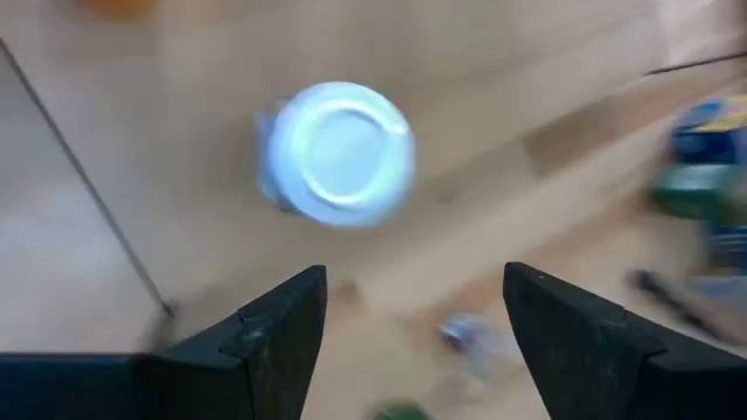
The left/right gap between the gripper fingers and the white-capped jar measures 2.1 centimetres left.
Pointing the TCP at the white-capped jar means moving it in the image up.
The gripper's remaining advance to be level with the white-capped jar is 1.7 centimetres.
